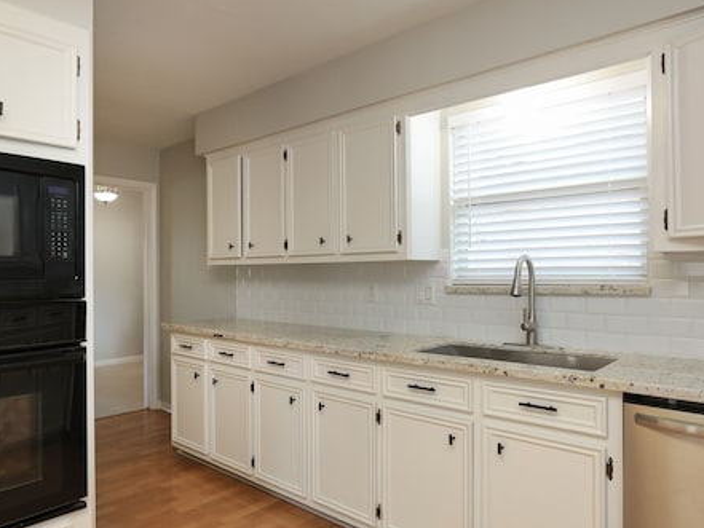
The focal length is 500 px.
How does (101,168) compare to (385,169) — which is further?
(101,168)

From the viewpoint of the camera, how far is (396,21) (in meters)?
2.70

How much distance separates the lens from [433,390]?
2.28 meters

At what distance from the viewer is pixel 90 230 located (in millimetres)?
1865

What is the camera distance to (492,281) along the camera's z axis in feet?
9.34

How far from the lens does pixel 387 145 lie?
9.48 ft

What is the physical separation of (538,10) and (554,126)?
589mm

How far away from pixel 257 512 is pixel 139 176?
3.54 meters

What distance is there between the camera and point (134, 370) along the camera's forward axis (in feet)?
21.9

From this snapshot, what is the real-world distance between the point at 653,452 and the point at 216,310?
3513 mm

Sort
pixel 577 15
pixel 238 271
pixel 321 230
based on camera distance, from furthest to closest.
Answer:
pixel 238 271 > pixel 321 230 > pixel 577 15

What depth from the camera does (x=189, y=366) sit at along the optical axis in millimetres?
3510

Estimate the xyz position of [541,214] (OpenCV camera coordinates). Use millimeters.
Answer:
(986, -259, 2741)

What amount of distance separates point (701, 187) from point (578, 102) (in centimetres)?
87

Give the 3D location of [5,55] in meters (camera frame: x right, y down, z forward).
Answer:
(-1.22, -0.73, 1.64)

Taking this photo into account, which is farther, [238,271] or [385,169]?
[238,271]

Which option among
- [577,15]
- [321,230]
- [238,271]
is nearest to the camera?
[577,15]

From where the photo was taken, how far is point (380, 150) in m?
2.92

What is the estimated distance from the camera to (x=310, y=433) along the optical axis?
9.09ft

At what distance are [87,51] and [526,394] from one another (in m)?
2.20

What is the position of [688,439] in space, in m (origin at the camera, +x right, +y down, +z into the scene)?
(1.06, 0.56, 1.69)

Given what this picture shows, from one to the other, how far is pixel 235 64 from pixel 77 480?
252 centimetres
